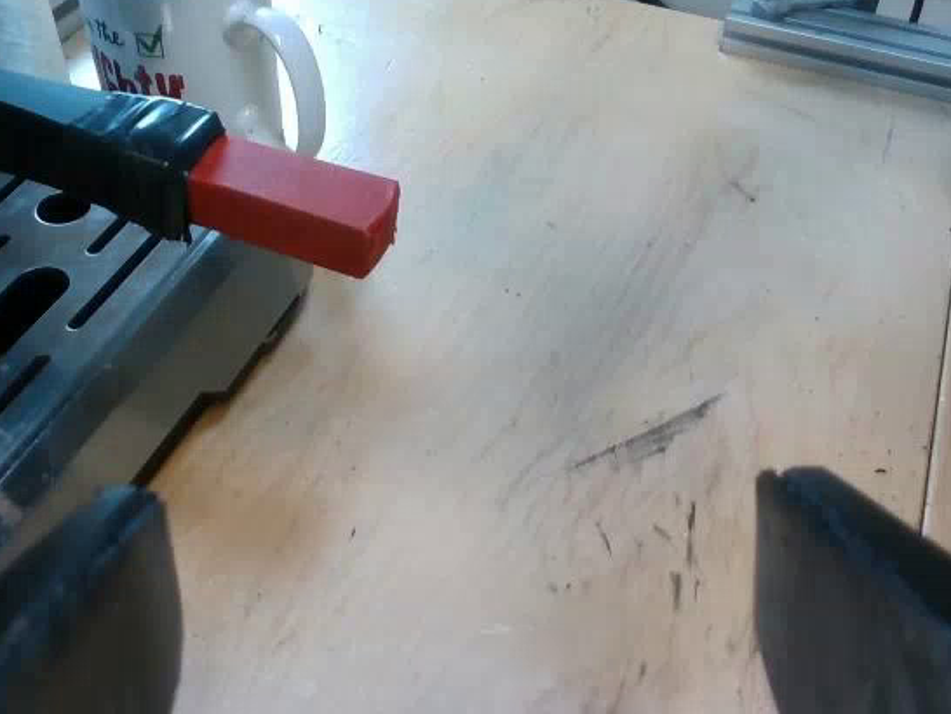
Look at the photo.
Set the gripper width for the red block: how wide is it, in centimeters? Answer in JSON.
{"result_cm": 2.4}
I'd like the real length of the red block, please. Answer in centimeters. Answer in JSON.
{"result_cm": 4.9}
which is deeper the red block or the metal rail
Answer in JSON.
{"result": "metal rail"}
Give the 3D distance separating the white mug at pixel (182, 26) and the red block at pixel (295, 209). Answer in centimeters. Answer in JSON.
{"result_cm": 22.9}
